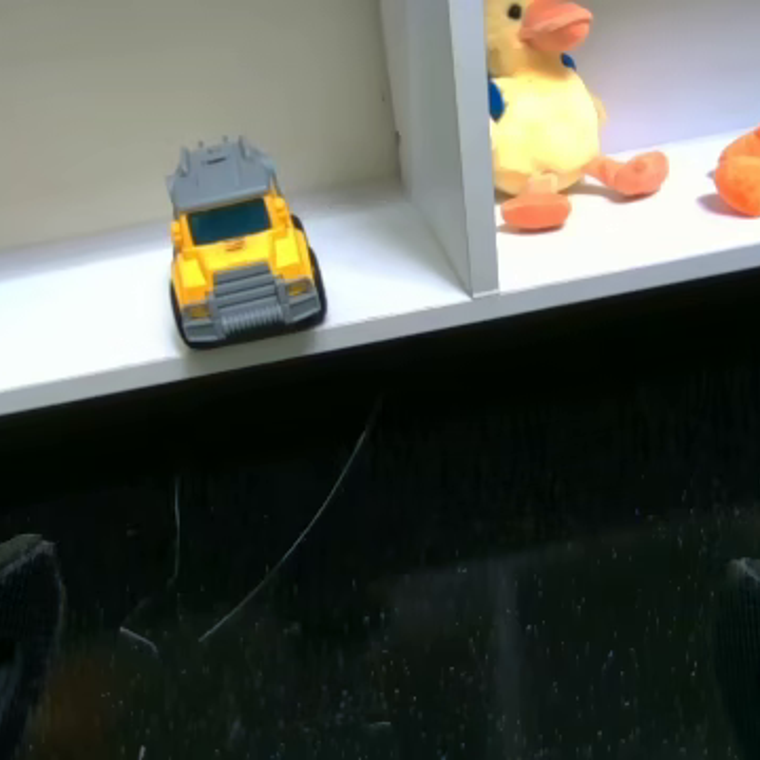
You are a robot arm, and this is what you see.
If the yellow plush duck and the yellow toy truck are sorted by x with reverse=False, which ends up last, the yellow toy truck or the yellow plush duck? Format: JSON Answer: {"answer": "the yellow plush duck"}
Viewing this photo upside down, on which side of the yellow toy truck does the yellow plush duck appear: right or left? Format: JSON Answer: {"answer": "left"}
